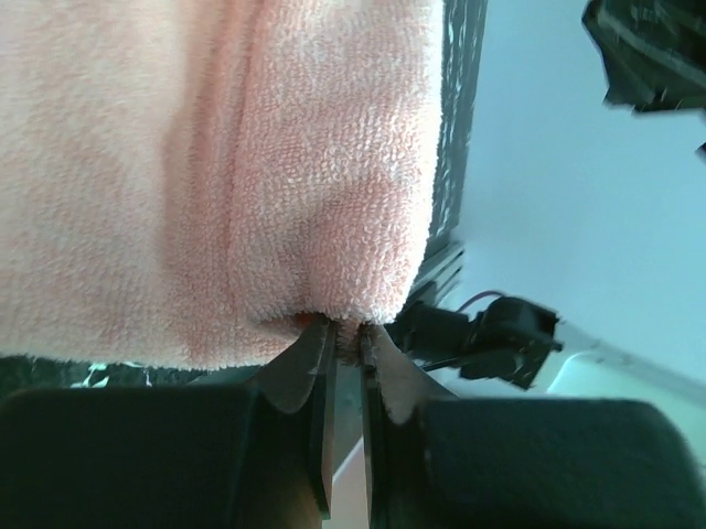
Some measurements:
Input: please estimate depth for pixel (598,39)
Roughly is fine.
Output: I'd estimate 216 mm.
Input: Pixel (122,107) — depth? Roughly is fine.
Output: Approximately 129 mm.
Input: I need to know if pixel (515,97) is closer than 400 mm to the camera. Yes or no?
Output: No
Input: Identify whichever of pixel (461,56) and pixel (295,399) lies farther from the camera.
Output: Pixel (461,56) sits farther back.
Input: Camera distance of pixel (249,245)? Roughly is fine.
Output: It's roughly 134 mm from the lens.
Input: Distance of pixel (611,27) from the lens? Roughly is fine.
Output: It's about 205 mm away.
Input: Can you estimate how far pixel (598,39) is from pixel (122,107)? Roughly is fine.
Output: 223 mm
